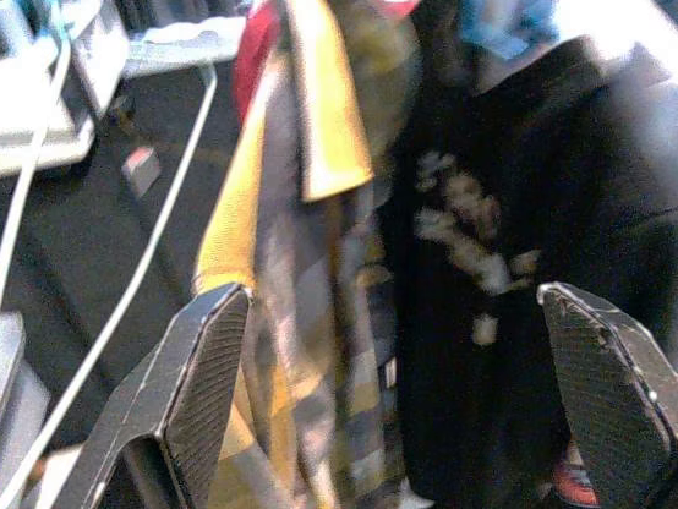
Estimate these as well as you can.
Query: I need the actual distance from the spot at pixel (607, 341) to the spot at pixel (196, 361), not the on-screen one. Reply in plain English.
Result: roughly 69 millimeters
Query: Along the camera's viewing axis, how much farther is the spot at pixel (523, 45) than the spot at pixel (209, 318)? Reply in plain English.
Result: Approximately 183 millimeters.
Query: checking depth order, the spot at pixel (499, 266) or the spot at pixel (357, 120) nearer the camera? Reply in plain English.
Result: Going with the spot at pixel (357, 120).
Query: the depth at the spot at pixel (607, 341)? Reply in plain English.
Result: It's 84 millimeters away.
